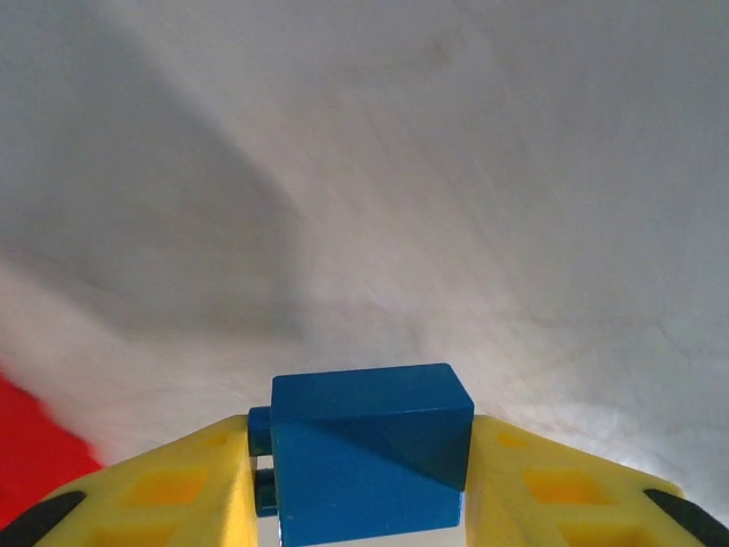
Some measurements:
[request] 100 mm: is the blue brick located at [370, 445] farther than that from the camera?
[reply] No
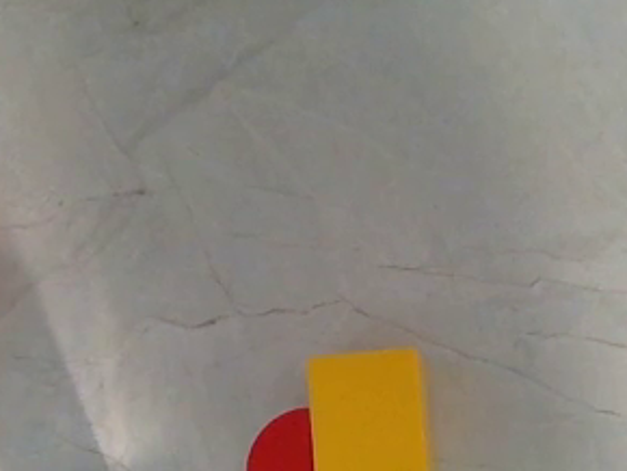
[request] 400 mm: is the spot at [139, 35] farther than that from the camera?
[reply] No
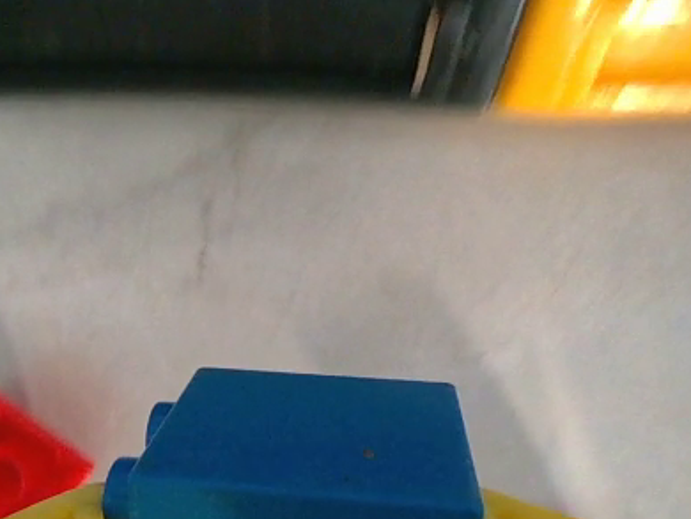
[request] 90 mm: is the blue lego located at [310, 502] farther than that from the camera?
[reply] No
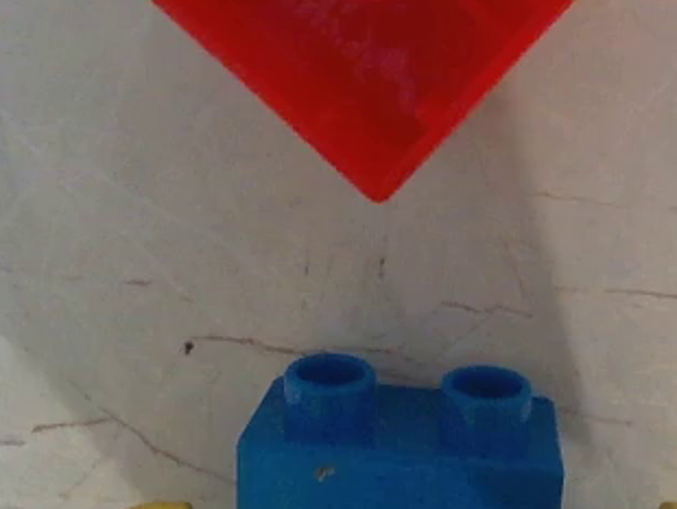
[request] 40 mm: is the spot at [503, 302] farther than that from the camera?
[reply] Yes
